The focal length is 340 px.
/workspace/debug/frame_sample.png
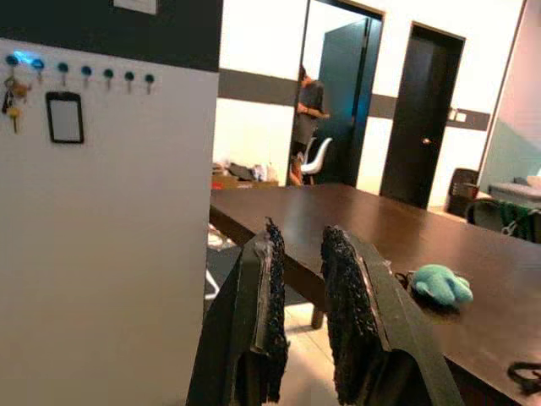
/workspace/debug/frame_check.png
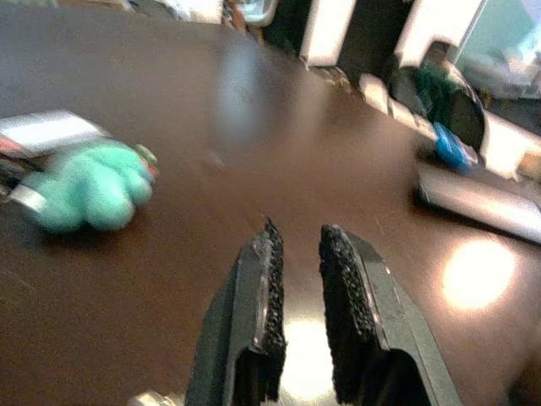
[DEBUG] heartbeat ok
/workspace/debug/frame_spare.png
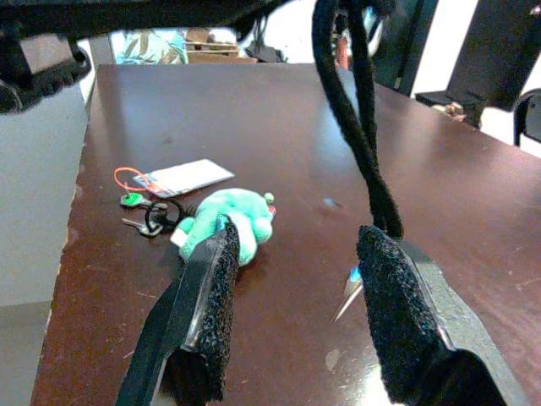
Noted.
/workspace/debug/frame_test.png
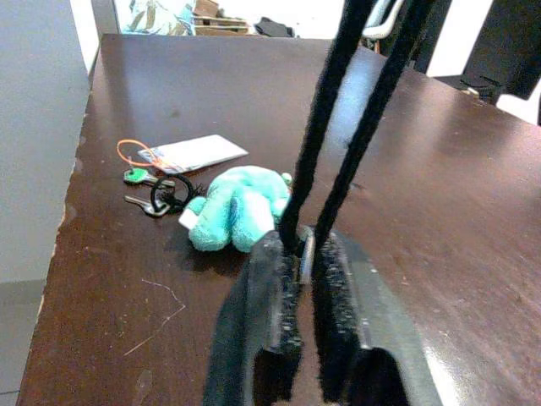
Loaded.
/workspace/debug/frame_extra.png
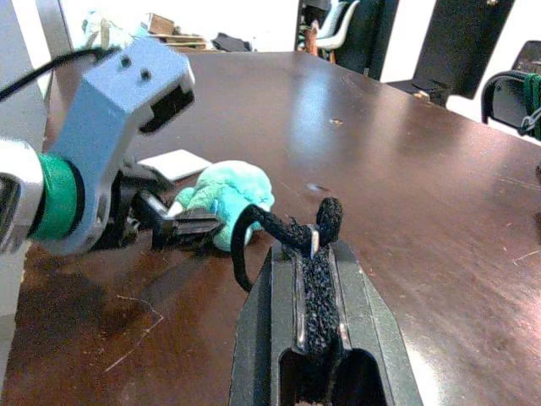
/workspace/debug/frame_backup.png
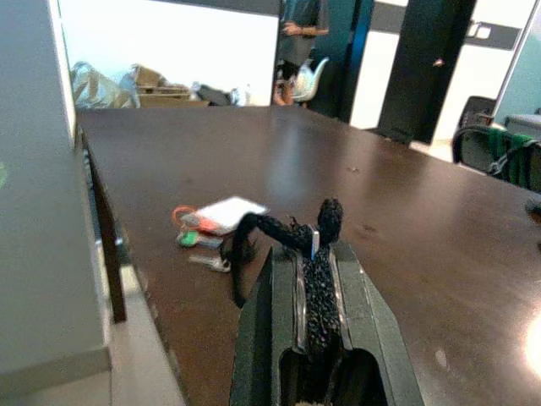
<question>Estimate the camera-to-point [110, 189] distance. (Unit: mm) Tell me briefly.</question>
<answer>Roughly 460 mm from the viewpoint.</answer>
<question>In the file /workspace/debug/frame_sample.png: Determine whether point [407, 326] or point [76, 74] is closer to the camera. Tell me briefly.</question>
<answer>Point [407, 326] is closer to the camera.</answer>
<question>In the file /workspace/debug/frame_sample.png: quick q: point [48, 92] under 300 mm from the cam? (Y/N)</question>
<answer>N</answer>
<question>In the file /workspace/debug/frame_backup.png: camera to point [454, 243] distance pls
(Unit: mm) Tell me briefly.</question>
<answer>About 412 mm from the camera.</answer>
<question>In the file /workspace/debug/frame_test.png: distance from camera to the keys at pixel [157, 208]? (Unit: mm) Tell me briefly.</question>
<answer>Roughly 294 mm from the viewpoint.</answer>
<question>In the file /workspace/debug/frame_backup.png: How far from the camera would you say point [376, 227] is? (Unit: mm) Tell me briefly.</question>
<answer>About 434 mm from the camera.</answer>
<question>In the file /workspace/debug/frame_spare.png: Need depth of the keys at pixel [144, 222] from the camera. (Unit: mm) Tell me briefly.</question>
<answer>Its depth is about 341 mm.</answer>
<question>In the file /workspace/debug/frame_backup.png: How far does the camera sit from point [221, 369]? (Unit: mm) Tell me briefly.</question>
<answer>It's 231 mm away.</answer>
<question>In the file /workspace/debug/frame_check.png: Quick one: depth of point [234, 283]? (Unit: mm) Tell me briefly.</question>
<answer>Depth: 82 mm.</answer>
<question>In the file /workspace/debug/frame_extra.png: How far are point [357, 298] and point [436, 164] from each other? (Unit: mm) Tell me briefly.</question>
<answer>It's about 431 mm.</answer>
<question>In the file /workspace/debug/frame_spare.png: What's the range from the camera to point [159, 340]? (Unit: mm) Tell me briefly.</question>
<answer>That's 70 mm.</answer>
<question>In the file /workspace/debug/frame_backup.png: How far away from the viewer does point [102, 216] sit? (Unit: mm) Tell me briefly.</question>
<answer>It's about 855 mm away.</answer>
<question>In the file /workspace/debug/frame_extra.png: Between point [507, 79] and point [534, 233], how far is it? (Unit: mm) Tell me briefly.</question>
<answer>I'd say 757 mm.</answer>
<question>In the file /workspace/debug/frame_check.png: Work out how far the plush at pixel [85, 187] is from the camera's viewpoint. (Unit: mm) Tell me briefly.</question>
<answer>249 mm, roughly.</answer>
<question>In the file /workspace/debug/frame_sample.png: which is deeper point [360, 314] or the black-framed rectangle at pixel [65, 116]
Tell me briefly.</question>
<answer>The black-framed rectangle at pixel [65, 116] sits farther back.</answer>
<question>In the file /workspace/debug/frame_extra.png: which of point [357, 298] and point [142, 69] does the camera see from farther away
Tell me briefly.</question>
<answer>I'd go with point [142, 69].</answer>
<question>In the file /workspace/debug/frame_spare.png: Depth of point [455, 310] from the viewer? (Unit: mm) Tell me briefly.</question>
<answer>Its depth is about 71 mm.</answer>
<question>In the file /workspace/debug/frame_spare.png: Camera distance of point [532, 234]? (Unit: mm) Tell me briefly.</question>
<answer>It's about 363 mm away.</answer>
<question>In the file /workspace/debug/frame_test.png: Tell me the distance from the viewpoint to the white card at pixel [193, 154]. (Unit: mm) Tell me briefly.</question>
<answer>Close to 374 mm.</answer>
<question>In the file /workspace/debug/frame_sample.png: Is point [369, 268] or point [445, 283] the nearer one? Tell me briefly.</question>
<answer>Going with point [369, 268].</answer>
